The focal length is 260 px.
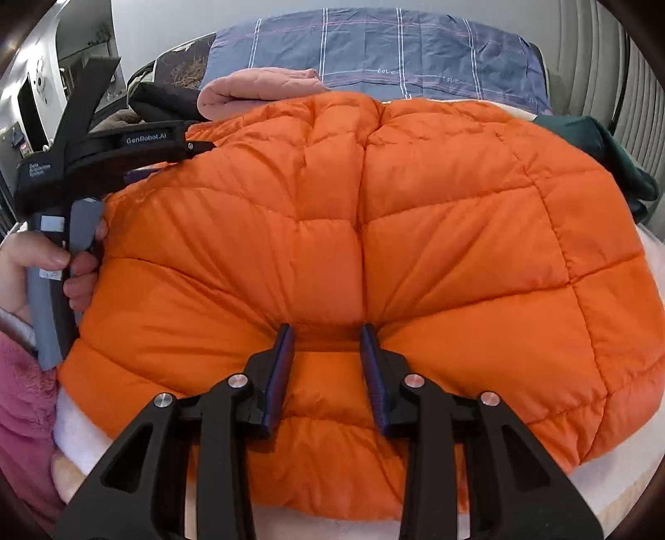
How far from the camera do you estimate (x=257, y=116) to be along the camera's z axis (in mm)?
191

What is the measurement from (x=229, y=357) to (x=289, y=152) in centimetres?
11.5

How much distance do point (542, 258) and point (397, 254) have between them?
0.234 ft

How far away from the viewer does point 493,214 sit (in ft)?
0.337

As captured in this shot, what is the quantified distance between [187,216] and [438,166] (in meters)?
0.134

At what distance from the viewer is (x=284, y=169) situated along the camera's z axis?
132 mm

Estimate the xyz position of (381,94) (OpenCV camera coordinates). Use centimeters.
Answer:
(17.9, -61.8, 73.9)

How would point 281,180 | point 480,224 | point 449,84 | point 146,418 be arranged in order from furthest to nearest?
1. point 449,84
2. point 281,180
3. point 480,224
4. point 146,418

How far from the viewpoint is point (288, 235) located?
0.121 metres

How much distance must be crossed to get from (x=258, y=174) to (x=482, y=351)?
0.139 m

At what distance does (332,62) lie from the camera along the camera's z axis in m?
0.777

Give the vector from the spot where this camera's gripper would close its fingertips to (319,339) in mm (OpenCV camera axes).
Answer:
(-6, -4, -16)

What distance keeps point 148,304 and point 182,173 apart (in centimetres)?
8.8

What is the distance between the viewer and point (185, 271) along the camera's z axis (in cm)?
11.1

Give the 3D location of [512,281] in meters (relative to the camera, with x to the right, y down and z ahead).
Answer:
(0.079, 0.006, 0.091)

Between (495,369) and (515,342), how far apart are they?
1.4cm

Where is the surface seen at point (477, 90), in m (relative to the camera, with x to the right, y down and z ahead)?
(0.578, -0.702, 0.696)

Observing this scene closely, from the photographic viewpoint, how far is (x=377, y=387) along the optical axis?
0.077 meters

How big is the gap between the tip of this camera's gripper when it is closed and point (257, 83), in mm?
412

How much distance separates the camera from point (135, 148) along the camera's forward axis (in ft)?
0.353

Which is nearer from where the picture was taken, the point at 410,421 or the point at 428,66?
the point at 410,421

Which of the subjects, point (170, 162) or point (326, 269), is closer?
point (326, 269)

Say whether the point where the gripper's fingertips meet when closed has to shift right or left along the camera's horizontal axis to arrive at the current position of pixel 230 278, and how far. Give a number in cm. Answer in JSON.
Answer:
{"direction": "left", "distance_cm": 4.8}

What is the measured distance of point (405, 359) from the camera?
3.51 inches

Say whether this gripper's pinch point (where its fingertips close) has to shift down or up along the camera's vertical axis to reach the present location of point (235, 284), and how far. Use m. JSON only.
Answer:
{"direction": "up", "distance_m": 0.029}

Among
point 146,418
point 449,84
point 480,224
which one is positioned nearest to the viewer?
point 146,418
